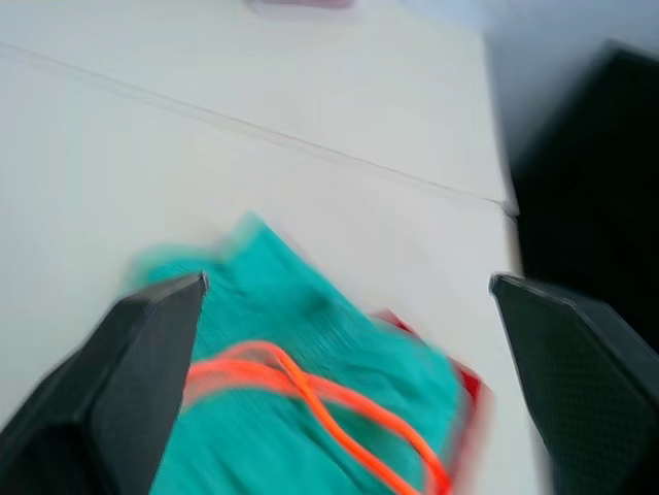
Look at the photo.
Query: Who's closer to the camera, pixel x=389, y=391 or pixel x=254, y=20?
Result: pixel x=389, y=391
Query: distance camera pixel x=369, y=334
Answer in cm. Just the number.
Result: 23.2
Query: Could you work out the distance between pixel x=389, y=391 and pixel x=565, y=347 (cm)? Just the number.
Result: 15.0
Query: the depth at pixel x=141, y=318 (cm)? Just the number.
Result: 6.9
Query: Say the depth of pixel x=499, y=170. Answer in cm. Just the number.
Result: 38.4
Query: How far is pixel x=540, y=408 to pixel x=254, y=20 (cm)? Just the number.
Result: 47.4
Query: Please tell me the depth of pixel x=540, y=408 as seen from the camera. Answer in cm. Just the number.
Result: 7.9
